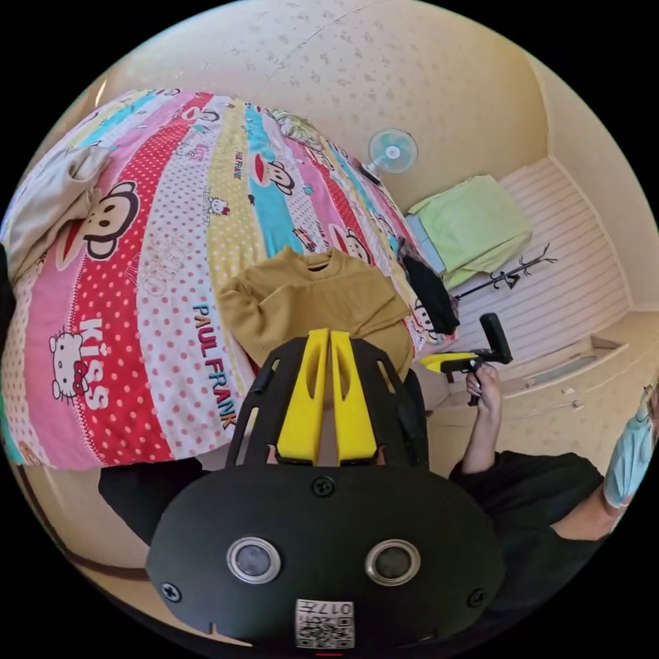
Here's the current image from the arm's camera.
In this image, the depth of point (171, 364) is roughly 184mm.
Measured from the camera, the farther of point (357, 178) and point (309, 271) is point (357, 178).
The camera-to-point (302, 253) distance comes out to 415mm.
